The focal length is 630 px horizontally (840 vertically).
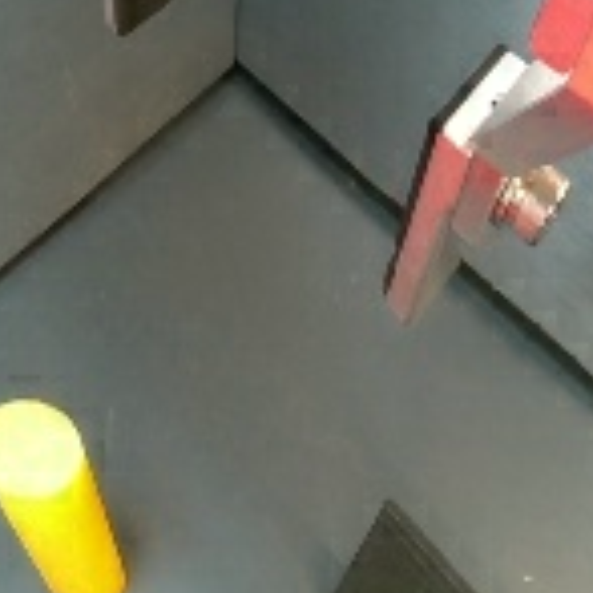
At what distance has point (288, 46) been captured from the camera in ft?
1.264

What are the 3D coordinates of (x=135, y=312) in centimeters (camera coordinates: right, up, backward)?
(-8.5, -0.6, -32.5)

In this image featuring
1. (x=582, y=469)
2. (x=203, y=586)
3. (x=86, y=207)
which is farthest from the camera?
(x=86, y=207)

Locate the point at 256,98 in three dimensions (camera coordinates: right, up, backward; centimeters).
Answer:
(-2.6, 9.5, -40.0)

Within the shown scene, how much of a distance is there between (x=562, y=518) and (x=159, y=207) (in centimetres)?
23.4

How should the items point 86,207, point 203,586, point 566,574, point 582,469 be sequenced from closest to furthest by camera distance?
point 203,586, point 566,574, point 582,469, point 86,207

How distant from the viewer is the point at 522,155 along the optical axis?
0.107m

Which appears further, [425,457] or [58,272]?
[58,272]

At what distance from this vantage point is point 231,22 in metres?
0.398

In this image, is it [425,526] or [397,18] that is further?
[397,18]

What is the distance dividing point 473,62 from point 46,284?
0.793 ft

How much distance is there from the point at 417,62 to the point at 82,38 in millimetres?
185

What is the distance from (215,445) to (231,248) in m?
0.088

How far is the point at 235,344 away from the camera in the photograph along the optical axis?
0.323 m

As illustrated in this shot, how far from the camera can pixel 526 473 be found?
1.020ft

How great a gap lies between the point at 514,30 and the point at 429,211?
235 mm

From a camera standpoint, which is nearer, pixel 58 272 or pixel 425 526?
pixel 425 526

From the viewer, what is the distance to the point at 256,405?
31.0 cm

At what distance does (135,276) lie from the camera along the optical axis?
0.335 metres

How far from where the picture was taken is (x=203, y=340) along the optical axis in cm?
32.3

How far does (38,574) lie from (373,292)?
0.195 metres

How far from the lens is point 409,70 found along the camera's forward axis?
1.155 ft

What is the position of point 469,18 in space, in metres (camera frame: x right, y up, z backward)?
(0.089, 0.108, -0.331)
